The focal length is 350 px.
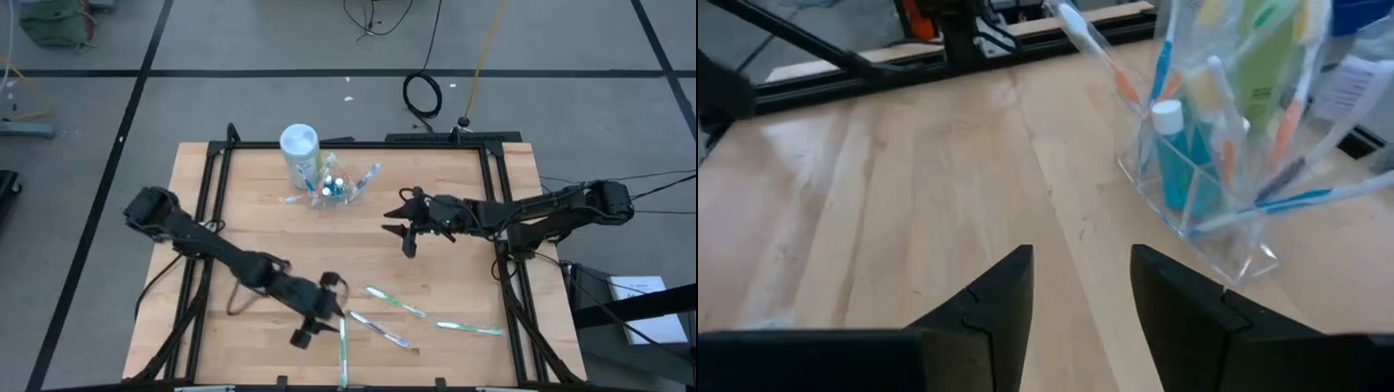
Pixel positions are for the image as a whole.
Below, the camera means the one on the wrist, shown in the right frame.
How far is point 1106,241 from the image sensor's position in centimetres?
30.7

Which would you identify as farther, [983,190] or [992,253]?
[983,190]

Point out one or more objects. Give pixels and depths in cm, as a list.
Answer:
- holder (1209,185): 25.6 cm

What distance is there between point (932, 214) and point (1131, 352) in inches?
8.70

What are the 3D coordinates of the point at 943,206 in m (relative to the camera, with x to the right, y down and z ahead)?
(-0.105, 0.008, 0.355)

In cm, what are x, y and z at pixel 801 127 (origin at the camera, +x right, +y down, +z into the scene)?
(-34.5, -9.9, 49.1)

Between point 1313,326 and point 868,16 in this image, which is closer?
point 1313,326

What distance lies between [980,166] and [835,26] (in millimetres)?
3470

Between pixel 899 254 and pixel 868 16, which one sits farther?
pixel 868 16

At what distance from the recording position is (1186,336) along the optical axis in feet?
0.237

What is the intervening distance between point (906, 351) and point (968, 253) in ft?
0.931

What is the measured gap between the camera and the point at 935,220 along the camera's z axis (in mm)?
343

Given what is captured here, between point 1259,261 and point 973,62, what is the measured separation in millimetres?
475

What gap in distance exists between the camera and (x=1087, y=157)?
1.279 ft

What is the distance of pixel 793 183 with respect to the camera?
0.403 metres

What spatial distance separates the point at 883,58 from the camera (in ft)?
1.985

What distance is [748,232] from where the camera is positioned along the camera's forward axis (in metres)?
0.353

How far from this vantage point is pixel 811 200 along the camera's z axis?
38.0cm
